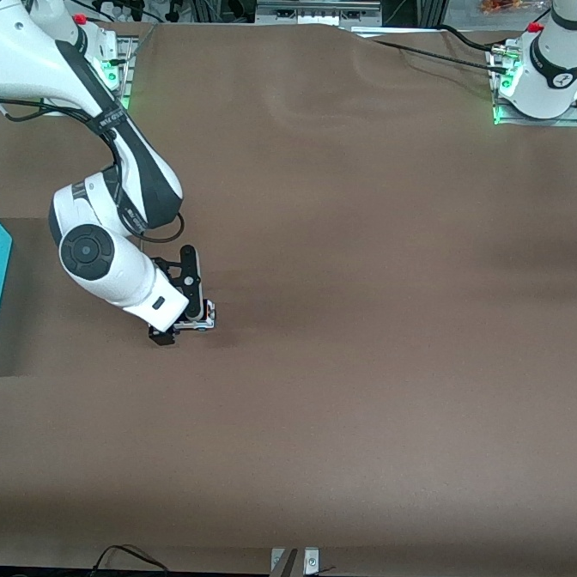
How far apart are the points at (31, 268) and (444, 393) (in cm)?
85.4
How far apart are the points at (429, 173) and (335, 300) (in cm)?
35.7
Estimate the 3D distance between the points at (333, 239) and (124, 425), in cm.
54.5
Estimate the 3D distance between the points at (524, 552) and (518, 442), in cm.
18.5
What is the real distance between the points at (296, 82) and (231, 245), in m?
0.42
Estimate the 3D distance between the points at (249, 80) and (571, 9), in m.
0.66
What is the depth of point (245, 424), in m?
1.03
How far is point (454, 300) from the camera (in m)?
1.11
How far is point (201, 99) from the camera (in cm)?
126.3
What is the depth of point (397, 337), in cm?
108.9
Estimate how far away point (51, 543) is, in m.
0.97
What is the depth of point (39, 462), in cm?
101.3
